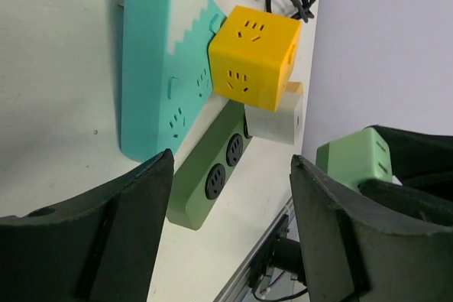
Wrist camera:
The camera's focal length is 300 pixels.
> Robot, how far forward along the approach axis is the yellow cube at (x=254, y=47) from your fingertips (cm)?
10.6 centimeters
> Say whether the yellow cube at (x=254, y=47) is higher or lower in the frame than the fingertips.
higher
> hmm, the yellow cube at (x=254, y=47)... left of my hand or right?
right
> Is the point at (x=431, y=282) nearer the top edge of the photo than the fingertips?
no
